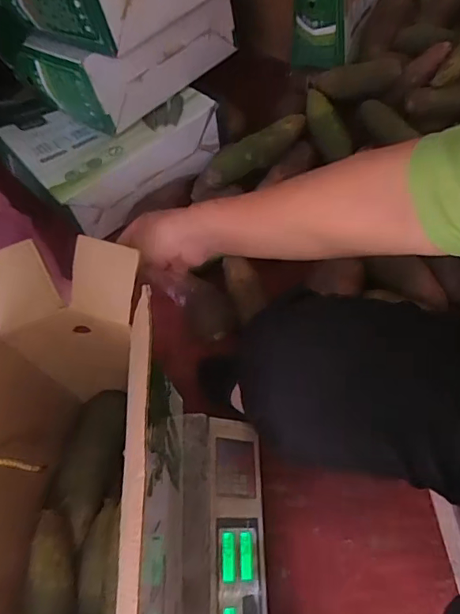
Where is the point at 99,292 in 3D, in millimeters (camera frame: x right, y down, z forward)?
(-122, -14, 438)

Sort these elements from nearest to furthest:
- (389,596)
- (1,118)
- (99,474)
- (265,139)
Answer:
(99,474) < (389,596) < (265,139) < (1,118)

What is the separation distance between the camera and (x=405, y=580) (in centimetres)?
64.9

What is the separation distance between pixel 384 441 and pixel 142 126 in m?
0.730

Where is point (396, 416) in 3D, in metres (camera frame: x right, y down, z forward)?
(0.145, 0.095, 0.408)

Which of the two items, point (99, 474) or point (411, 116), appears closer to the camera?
point (99, 474)

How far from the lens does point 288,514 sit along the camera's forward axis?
68.8 cm

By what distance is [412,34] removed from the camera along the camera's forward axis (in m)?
0.887

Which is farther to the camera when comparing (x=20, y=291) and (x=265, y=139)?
(x=265, y=139)

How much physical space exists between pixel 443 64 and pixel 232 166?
1.355ft

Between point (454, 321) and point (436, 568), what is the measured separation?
1.436ft

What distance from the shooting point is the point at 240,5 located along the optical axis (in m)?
0.914

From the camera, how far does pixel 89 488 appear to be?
54.3 cm

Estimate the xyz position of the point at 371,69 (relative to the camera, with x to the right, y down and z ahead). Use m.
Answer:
(0.267, -0.448, 0.860)

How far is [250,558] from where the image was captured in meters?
0.639

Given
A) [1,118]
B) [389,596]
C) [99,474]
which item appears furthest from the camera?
[1,118]

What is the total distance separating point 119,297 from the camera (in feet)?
1.425

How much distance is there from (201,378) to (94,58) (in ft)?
1.808

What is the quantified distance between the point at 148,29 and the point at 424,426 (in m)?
0.769

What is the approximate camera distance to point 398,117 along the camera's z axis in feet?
2.753

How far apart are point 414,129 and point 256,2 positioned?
41.7 centimetres

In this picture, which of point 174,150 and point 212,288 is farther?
point 174,150

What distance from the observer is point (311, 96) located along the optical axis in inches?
36.51
